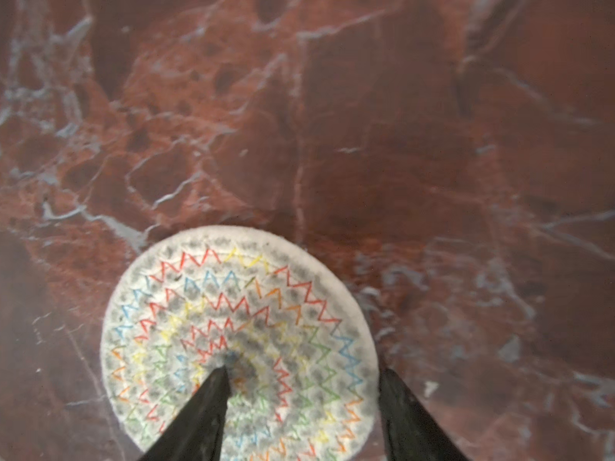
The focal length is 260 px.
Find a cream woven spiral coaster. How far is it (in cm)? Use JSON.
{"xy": [225, 296], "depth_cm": 9.1}
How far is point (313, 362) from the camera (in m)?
0.090
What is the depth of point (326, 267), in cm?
9.2
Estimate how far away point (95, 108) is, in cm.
9.3
